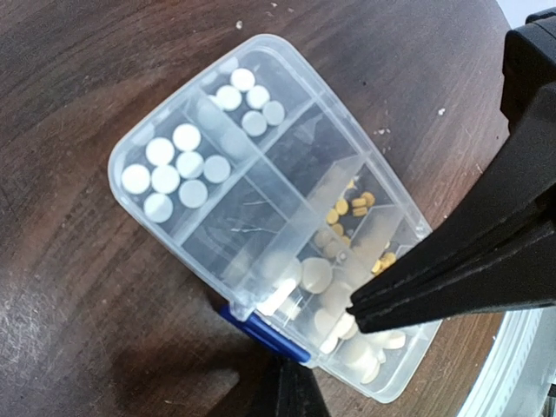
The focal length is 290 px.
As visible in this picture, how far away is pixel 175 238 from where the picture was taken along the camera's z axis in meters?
0.077

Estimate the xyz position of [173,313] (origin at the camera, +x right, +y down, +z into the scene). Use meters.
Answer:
(-0.034, 0.029, 0.080)

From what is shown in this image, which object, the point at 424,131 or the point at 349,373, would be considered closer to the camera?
the point at 349,373

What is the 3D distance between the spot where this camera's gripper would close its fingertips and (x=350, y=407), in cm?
4.6

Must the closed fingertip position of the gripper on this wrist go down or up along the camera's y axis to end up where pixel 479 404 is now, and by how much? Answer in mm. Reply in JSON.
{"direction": "down", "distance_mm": 111}

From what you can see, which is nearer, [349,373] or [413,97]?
[349,373]

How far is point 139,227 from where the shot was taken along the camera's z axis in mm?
77

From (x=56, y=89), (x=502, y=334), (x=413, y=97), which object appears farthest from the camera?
(x=502, y=334)

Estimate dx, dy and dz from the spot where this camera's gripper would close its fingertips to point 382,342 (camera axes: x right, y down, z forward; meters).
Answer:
(0.037, -0.003, 0.012)

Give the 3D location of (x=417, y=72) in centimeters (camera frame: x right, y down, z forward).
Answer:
(7.5, -8.3, 14.2)

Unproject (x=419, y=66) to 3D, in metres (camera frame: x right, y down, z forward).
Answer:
(0.078, -0.088, 0.143)

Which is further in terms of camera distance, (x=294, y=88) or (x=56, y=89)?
(x=294, y=88)

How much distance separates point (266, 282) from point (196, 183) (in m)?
0.034

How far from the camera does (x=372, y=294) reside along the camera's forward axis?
0.230ft

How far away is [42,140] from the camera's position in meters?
0.062

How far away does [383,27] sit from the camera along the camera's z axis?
0.430 feet

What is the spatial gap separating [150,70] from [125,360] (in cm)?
9.0

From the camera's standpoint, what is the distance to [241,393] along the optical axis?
0.088 metres

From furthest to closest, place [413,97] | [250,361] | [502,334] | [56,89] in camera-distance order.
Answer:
[502,334], [413,97], [250,361], [56,89]

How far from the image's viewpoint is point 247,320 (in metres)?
0.079

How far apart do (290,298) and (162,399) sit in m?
0.054

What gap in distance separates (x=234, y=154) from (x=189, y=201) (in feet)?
0.064

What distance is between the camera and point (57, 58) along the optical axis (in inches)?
2.48

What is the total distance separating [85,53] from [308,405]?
121mm

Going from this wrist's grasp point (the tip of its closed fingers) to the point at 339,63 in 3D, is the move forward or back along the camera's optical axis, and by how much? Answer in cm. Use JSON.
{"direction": "forward", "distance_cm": 2.1}

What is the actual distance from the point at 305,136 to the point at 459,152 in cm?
11.8

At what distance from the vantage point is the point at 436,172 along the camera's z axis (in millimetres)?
142
